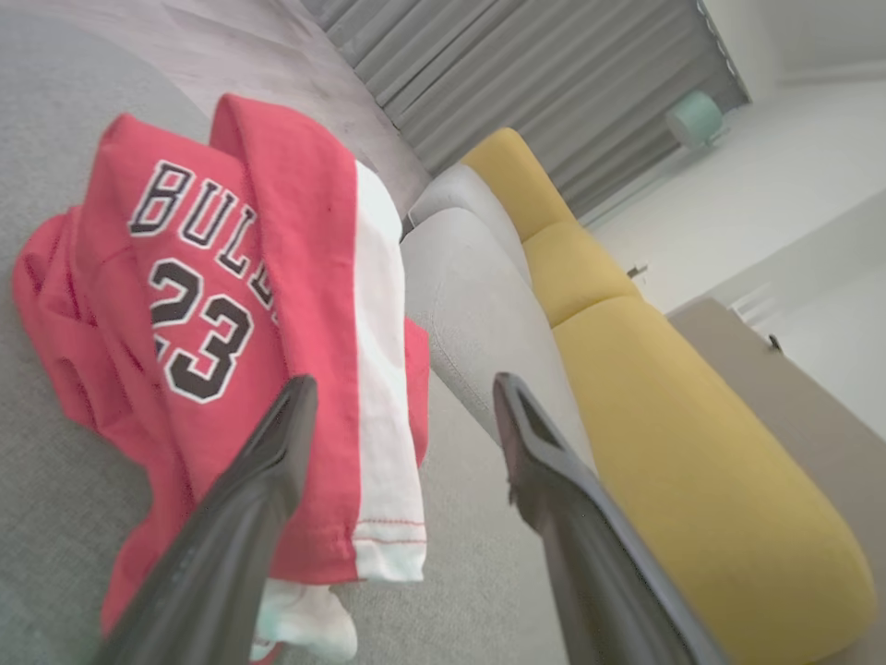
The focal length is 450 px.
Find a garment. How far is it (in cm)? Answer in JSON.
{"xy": [210, 284], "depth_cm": 12.9}
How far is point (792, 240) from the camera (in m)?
1.633
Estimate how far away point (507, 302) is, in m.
0.991
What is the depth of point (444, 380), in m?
0.623
